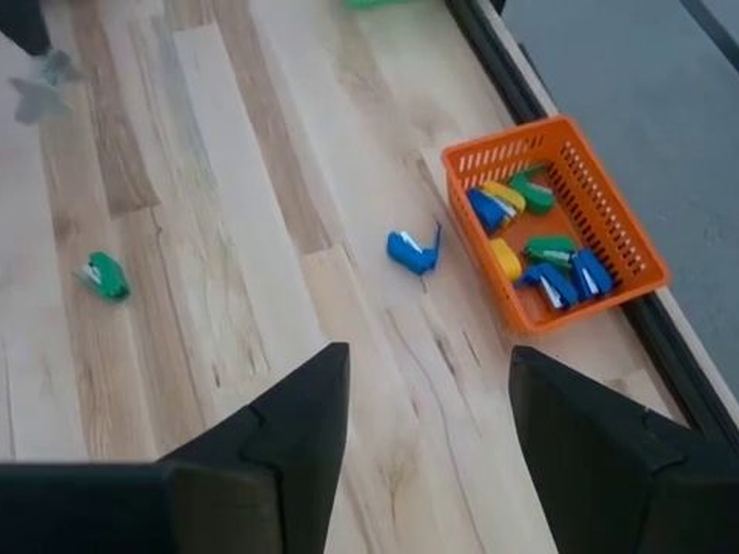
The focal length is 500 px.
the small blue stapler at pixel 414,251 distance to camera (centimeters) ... 38
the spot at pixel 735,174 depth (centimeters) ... 147
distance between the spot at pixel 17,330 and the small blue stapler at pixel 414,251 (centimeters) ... 30
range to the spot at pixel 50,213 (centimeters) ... 41
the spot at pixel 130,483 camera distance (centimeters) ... 4
